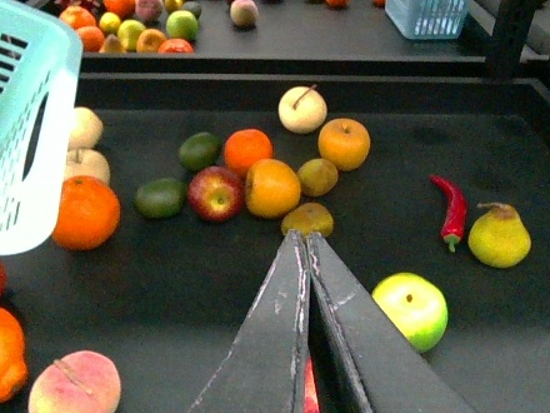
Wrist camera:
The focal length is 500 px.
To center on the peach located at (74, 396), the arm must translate left.
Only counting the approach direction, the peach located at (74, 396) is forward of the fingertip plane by 19.0 cm.
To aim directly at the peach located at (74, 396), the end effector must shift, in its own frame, down.
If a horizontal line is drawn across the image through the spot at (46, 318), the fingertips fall above it.
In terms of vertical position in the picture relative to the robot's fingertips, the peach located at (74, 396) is further down.
